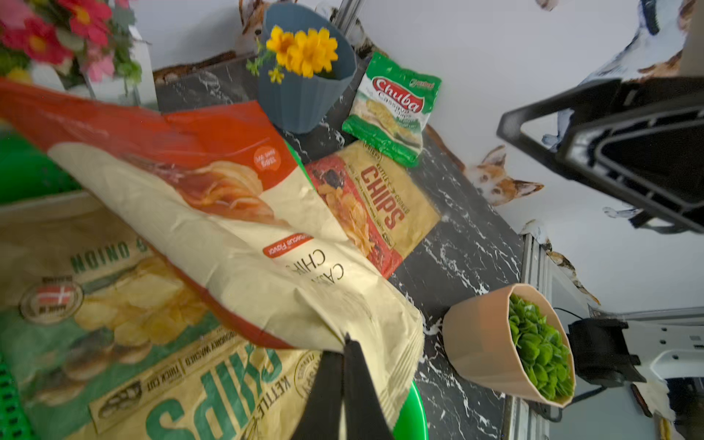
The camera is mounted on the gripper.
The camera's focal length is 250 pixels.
The estimated depth of point x=578, y=25 from the camera is 43.9 centimetres.
Between point x=367, y=235 and point x=328, y=374, the nearer to the camera turns out to be point x=328, y=374.
Relative to the camera, point x=466, y=98 sits at a depth of 60.2 centimetres.
Between point x=603, y=102 and point x=397, y=218, the one that comes first in depth is point x=603, y=102.
In camera coordinates, point x=276, y=91 has a depth of 34.5 centimetres.
Between point x=578, y=25 and point x=276, y=91, the distance is 54.6 centimetres.
